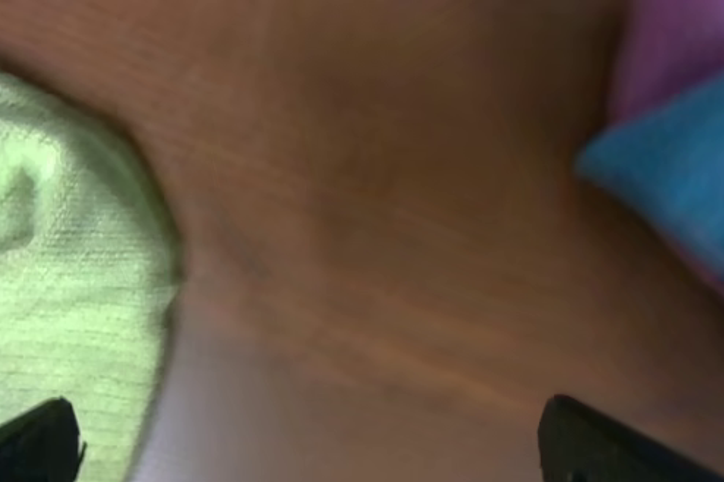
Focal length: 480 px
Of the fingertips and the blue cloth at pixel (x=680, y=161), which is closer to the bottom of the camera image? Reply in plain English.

The fingertips are closer to the bottom edge than the blue cloth at pixel (x=680, y=161).

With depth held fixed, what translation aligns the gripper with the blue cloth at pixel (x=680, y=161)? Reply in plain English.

164 millimetres right and 26 millimetres up to line up with the blue cloth at pixel (x=680, y=161).

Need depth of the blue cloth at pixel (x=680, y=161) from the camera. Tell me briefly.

Approximately 204 millimetres.

